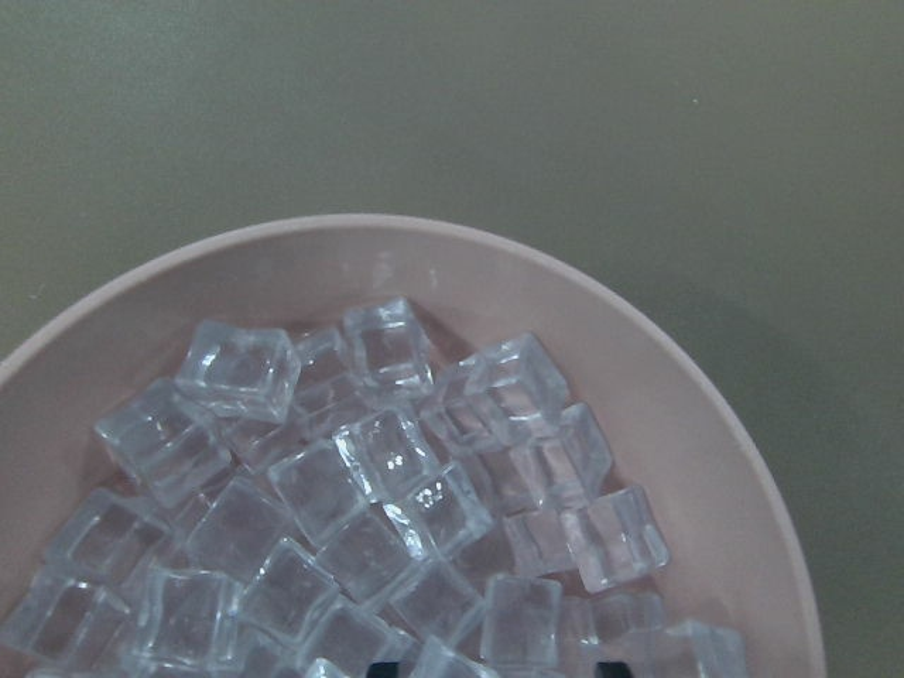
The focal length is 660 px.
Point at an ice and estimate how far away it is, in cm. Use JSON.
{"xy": [236, 370], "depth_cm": 17.1}
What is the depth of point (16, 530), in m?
0.157
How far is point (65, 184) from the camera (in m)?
0.244
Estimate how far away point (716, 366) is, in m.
0.275
